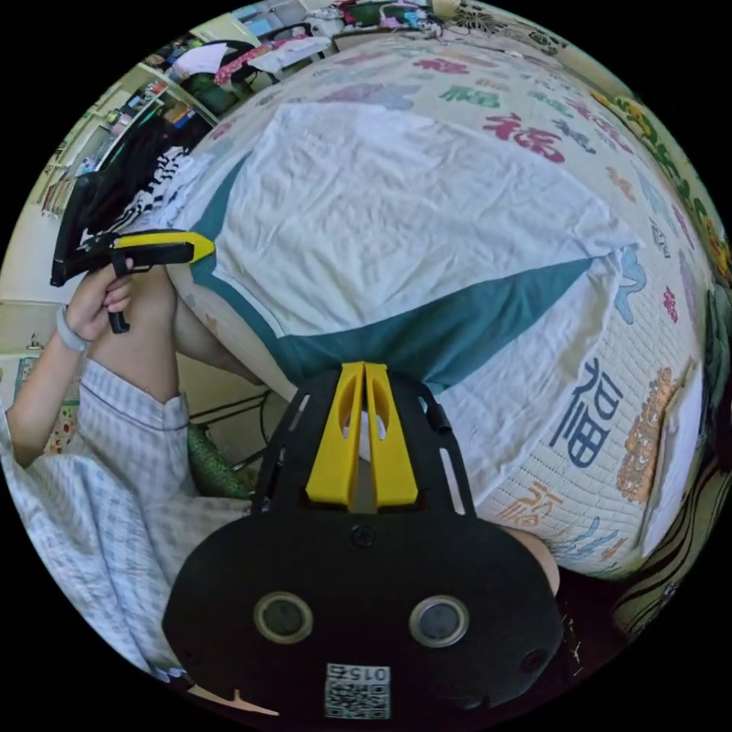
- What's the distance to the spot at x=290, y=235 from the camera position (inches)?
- 9in.
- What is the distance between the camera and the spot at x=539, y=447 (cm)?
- 17cm.
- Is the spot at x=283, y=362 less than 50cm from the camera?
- Yes.
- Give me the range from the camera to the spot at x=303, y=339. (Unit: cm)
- 22cm.
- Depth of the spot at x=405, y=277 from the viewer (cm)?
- 19cm.
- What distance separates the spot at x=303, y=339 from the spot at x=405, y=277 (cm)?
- 12cm.
